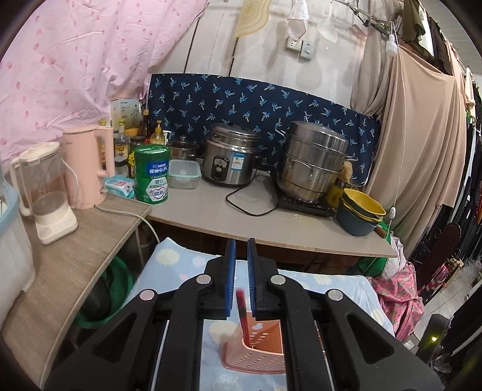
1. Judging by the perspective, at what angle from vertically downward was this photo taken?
~62°
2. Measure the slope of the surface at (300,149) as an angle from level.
~88°
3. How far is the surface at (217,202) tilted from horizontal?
~0°
